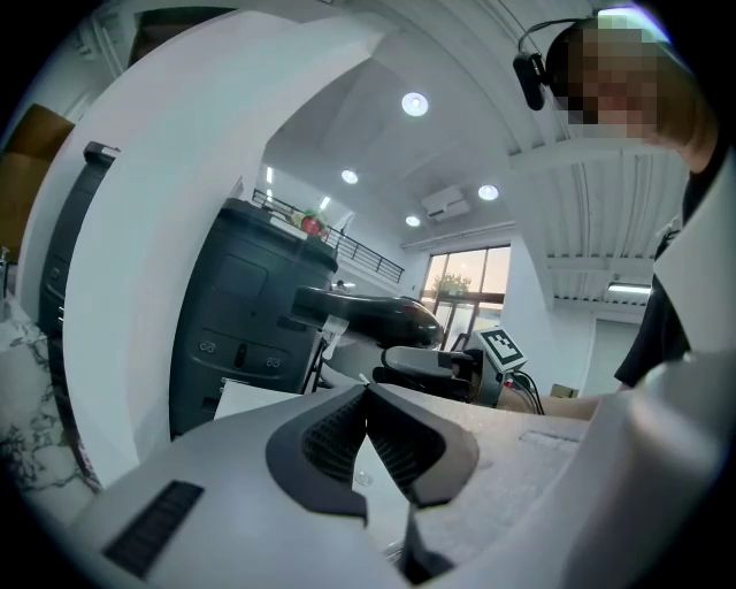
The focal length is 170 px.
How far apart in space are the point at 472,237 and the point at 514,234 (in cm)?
141.7

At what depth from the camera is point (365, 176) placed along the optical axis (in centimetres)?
502.9

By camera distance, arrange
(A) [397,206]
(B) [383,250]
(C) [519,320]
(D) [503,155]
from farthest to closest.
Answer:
(B) [383,250]
(A) [397,206]
(C) [519,320]
(D) [503,155]

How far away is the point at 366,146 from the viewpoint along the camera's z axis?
401.6 centimetres

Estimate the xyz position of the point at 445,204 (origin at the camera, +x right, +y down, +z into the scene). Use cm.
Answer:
(241.9, -288.6, 484.6)

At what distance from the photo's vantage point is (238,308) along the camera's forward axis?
0.511 metres

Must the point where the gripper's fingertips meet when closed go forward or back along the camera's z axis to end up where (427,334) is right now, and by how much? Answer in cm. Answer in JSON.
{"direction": "forward", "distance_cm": 11.8}

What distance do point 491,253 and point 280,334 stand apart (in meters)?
6.413

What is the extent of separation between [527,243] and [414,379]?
275.7 centimetres

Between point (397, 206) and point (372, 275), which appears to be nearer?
point (397, 206)

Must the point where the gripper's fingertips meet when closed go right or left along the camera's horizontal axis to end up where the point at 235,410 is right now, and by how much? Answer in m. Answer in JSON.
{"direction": "left", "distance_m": 0.351}

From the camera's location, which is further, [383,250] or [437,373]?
[383,250]

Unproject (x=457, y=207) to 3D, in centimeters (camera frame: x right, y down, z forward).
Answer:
(285.3, -284.9, 491.4)

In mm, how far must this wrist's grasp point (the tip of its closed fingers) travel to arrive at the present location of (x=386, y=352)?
76

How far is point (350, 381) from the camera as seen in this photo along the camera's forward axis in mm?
882

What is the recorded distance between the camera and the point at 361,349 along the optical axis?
830 mm

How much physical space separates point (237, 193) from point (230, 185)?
2153mm

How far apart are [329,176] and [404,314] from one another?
21.299ft

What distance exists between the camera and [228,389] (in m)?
0.386

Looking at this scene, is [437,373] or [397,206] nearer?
[437,373]

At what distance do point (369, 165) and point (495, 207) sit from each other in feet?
13.442

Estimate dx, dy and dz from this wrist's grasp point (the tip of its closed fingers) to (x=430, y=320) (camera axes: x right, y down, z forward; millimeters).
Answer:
(79, -18, 125)

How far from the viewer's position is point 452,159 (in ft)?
12.065

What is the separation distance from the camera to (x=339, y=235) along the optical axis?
6166 mm

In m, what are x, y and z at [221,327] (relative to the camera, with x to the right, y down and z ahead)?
(-0.496, 0.107, 0.478)

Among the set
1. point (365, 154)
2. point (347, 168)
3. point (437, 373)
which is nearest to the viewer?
point (437, 373)

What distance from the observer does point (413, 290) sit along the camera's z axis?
7094mm
